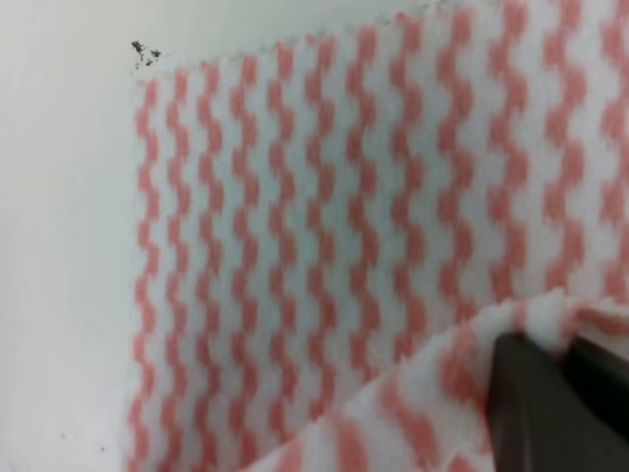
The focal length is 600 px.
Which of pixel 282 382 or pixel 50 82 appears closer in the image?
pixel 282 382

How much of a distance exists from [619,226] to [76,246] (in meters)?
0.19

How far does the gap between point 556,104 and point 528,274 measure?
0.05 meters

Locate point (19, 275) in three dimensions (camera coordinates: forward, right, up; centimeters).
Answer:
(25.2, -11.9, -0.9)

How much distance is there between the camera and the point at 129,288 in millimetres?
221

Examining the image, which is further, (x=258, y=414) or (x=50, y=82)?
(x=50, y=82)

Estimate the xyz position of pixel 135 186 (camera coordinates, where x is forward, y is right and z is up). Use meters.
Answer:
(0.225, -0.063, 0.025)

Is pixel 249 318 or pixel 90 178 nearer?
pixel 249 318

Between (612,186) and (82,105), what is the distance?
0.20 meters

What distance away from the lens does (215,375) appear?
0.20 m

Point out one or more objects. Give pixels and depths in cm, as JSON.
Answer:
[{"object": "pink towel", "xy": [295, 246], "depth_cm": 19.2}]

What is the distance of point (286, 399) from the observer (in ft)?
0.61

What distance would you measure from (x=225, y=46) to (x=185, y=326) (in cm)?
10.2

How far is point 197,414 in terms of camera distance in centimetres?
19.9

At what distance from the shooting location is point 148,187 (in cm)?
22.1

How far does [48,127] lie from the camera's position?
0.837 feet

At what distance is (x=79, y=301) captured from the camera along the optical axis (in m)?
0.24

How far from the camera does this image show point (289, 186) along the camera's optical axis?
0.20 meters
